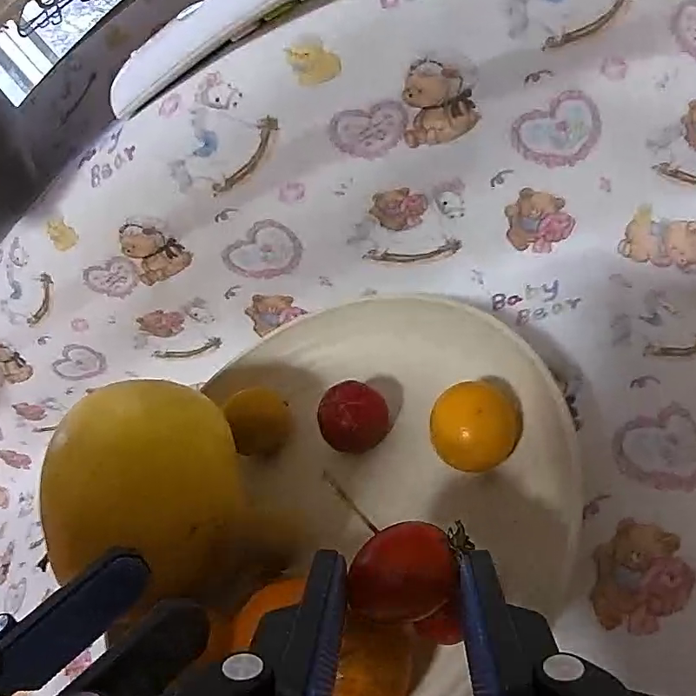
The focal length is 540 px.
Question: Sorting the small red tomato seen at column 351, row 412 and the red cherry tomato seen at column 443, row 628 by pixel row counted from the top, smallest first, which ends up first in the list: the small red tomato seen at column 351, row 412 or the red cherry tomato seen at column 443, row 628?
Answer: the small red tomato

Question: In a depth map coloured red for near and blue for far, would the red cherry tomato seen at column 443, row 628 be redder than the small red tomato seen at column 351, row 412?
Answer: yes

